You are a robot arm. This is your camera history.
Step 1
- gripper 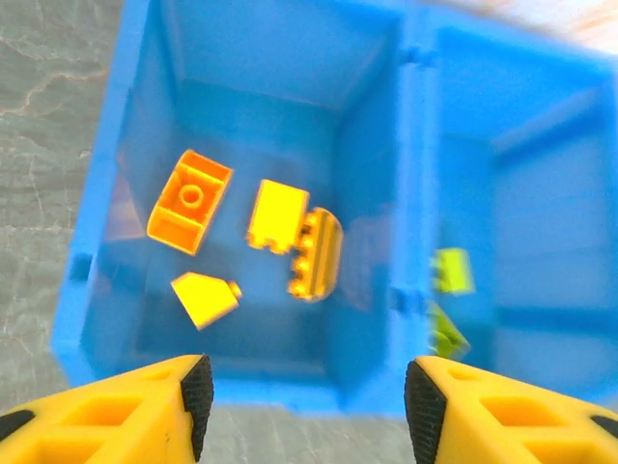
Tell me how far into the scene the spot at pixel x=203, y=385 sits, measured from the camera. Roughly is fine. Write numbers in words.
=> Eighty-eight millimetres
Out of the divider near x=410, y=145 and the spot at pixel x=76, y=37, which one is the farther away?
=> The spot at pixel x=76, y=37
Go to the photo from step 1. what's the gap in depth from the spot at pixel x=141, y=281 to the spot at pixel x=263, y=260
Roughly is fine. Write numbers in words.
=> Thirty-nine millimetres
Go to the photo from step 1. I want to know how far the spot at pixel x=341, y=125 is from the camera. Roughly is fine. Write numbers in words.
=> Three hundred four millimetres
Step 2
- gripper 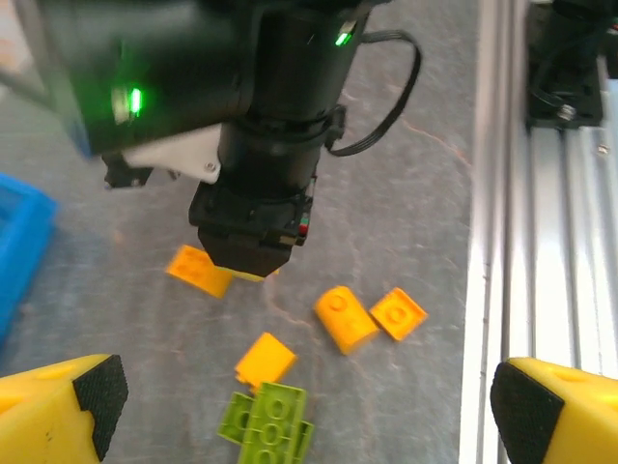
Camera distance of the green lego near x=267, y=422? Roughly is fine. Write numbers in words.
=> Two hundred fifty-eight millimetres
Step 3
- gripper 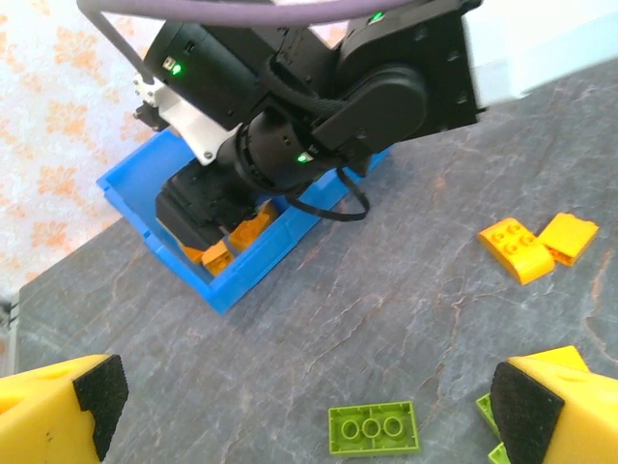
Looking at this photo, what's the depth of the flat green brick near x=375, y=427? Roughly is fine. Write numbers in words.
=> Two hundred eighty-two millimetres
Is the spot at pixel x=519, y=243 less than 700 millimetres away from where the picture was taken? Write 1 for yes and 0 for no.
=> 1
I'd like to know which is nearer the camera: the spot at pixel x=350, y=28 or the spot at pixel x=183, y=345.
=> The spot at pixel x=350, y=28
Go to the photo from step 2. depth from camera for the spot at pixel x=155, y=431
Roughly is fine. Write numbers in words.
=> Three hundred six millimetres
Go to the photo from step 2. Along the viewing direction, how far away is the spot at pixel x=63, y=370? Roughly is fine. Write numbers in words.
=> Eighty millimetres
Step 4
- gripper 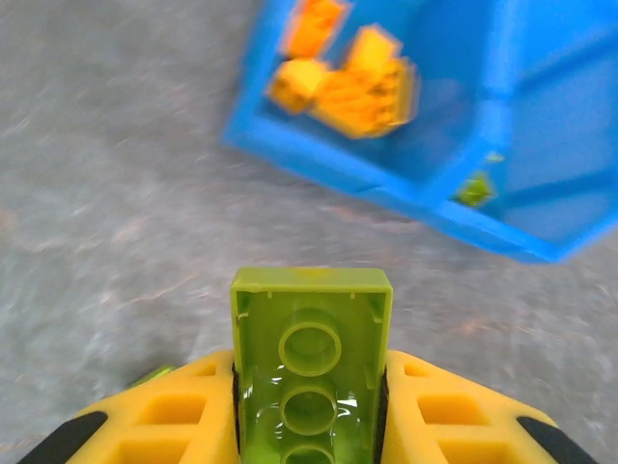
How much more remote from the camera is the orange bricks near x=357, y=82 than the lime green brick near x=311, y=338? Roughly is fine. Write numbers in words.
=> Two hundred thirty-two millimetres
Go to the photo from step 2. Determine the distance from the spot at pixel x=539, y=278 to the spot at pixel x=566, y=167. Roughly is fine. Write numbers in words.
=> One hundred twenty-three millimetres
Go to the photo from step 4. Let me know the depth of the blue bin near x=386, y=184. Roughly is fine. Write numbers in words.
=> Two hundred seventy-two millimetres
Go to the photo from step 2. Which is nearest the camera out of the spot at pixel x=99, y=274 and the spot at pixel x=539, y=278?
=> The spot at pixel x=539, y=278
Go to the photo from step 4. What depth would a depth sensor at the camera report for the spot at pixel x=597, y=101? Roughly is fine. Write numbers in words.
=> Three hundred thirty-seven millimetres
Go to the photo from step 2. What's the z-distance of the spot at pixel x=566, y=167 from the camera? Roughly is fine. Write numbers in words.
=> Three hundred fifty-eight millimetres
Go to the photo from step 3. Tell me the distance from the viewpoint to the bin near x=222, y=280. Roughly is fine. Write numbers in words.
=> Three hundred seventy-five millimetres
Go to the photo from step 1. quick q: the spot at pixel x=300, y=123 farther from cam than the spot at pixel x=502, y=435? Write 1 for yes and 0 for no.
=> 1
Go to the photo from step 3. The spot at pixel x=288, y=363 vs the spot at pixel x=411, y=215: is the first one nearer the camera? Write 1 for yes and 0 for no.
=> 1
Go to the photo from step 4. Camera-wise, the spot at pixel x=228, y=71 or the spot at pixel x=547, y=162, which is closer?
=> The spot at pixel x=228, y=71
